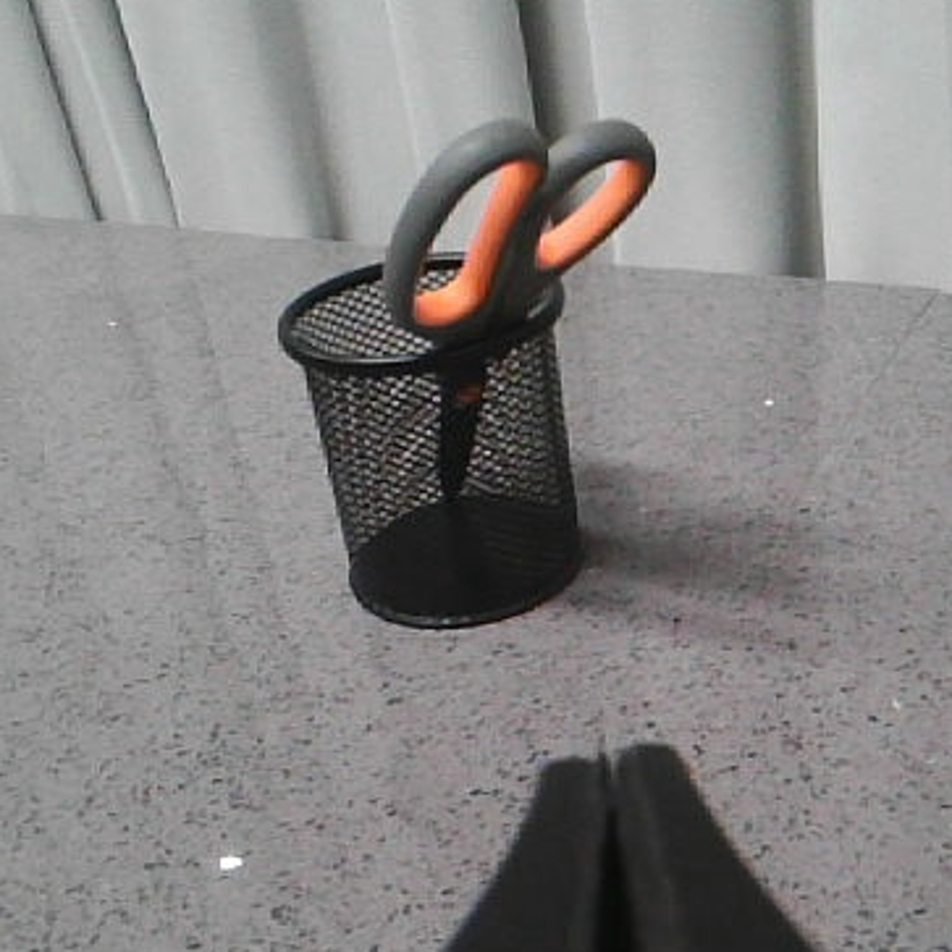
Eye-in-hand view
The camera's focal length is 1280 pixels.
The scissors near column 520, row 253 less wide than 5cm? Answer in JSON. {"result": false}
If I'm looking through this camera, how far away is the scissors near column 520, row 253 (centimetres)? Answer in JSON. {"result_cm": 34.4}
